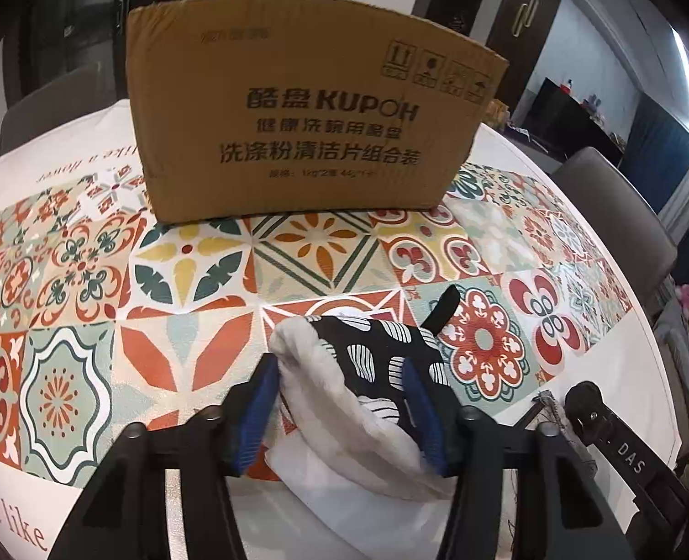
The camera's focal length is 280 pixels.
**Question:** Measured from the camera, is the point at column 367, row 448 farther than the point at column 514, row 319?
[A] No [B] Yes
**Answer:** [A]

**Question:** The point at column 463, row 445 or the point at column 450, row 191, which one's closer?
[A] the point at column 450, row 191 [B] the point at column 463, row 445
**Answer:** [B]

**Question:** Which is nearer to us in this shot, the point at column 322, row 179 or the point at column 137, row 411?
[A] the point at column 137, row 411 [B] the point at column 322, row 179
**Answer:** [A]

**Question:** Range to the point at column 405, row 357?
[A] 112 mm [B] 237 mm
**Answer:** [A]

**Question:** how far away is the point at column 137, row 411 from the point at column 463, row 445
[A] 144 mm [B] 86 mm
**Answer:** [A]

